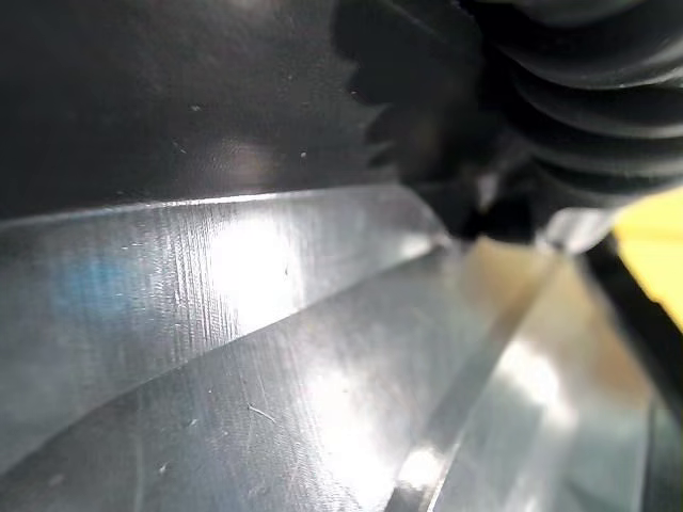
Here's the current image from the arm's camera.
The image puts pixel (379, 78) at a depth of 0.064 m.
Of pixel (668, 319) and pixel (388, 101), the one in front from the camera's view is pixel (388, 101).
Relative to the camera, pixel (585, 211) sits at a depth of 0.087 m.
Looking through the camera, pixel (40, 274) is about 0.048 m away.
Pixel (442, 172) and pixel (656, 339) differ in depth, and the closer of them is pixel (442, 172).
